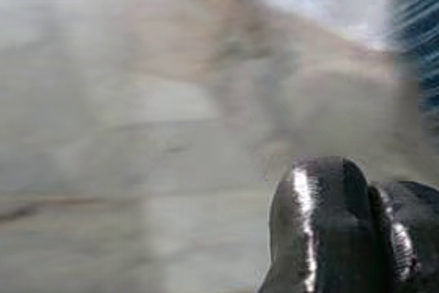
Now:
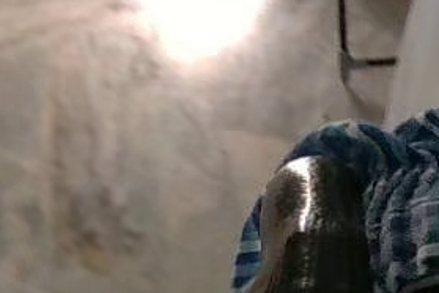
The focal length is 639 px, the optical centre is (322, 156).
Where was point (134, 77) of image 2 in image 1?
out of view
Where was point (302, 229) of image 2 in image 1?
on the gripper
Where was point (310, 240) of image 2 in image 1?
on the gripper
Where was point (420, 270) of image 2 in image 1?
on the gripper
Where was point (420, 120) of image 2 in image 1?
on the gripper
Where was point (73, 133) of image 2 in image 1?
out of view
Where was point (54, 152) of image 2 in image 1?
out of view
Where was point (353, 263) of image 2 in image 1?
on the gripper
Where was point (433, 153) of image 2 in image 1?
on the gripper
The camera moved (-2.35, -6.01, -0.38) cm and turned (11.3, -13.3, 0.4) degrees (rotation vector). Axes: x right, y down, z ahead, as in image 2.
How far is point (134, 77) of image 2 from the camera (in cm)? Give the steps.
Same point in image 1: out of view, so can't triangulate
Depth by eye ≈ 134.5 cm
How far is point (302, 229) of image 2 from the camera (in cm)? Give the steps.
Same point in image 1: it moves with the camera, so can't triangulate
Depth by eye ≈ 7.0 cm
